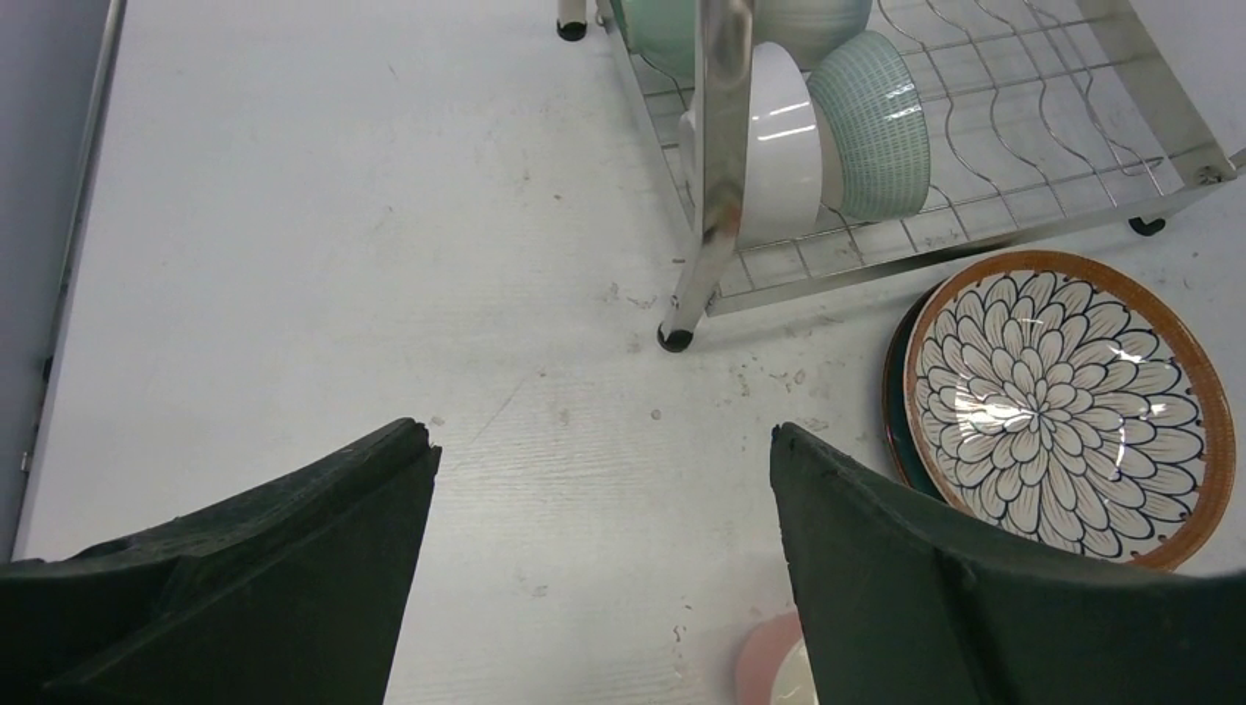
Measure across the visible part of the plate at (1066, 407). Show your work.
Real size ≈ 20.4 cm
Edge pixels: (909, 349), (1233, 457)
Size in the image = √((1233 − 909)² + (457 − 349)²) = 342 px
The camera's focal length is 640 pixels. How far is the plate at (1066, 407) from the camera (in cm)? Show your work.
Depth = focal length × real size / size in the image = 640 × 20.4 / 342 = 38.2 cm
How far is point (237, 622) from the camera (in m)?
0.075
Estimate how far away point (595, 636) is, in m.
0.363
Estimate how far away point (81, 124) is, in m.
0.447
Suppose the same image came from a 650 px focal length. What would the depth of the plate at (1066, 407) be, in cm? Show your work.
Depth = focal length × real size / size in the image = 650 × 20.4 / 342 = 38.8 cm
